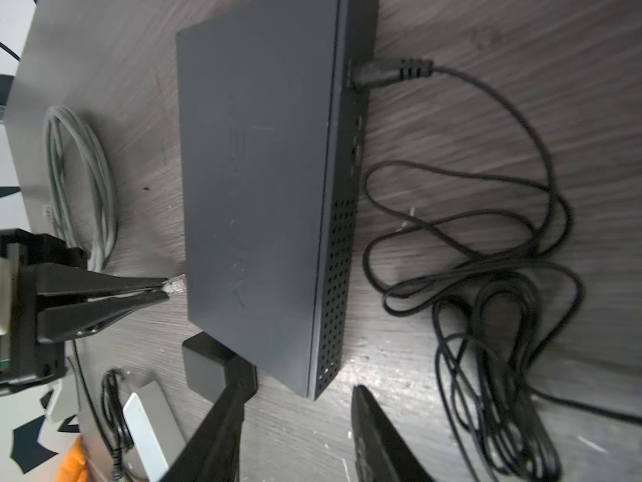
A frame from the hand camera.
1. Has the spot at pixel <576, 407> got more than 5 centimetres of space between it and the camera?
Yes
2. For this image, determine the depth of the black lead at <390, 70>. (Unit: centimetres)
9.0
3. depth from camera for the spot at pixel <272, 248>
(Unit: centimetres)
12.3
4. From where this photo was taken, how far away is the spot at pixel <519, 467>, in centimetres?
9.8
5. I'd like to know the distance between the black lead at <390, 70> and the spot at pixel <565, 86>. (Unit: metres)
0.049
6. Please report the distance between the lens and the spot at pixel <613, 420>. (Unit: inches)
3.5
